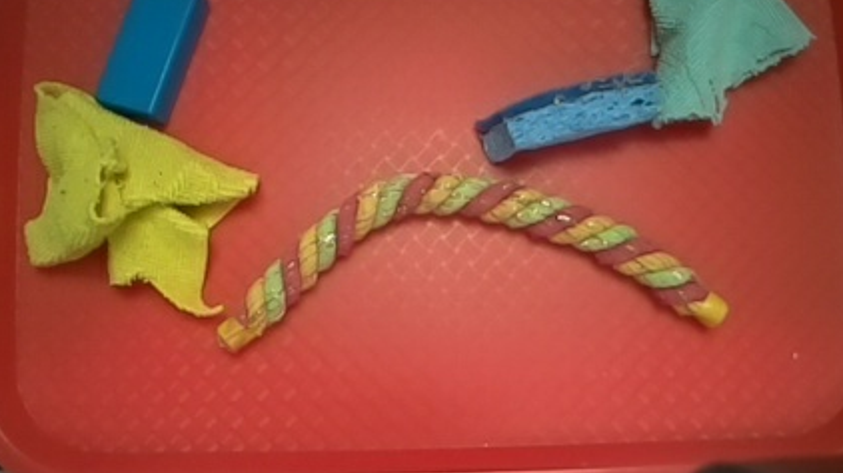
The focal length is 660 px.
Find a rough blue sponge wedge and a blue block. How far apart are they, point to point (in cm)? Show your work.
Rough blue sponge wedge: pixel (572, 112), depth ≈ 26.1 cm
Blue block: pixel (154, 48), depth ≈ 27.3 cm
Difference in the image plane ≈ 17.7 cm
Depth difference = 27.3 − 26.1 = 1.2 cm
Distance = √(difference in the image plane² + depth difference²) = √(17.7² + 1.2²) = 17.7 cm
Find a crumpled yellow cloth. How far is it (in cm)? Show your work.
Location: (120, 198)
Edge pixels: (108, 268), (151, 128)
Size in pixels = √((151 − 108)² + (268 − 128)²) = 146 px
Physical size ≈ 6.0 cm
Depth = focal length × physical size ÷ size in pixels = 660 × 6.0 ÷ 146 = 27.1 cm
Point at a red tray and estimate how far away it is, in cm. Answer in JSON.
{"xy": [426, 424], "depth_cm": 27.7}
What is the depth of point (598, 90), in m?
0.26
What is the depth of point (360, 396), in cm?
27.7
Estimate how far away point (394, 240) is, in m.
0.28
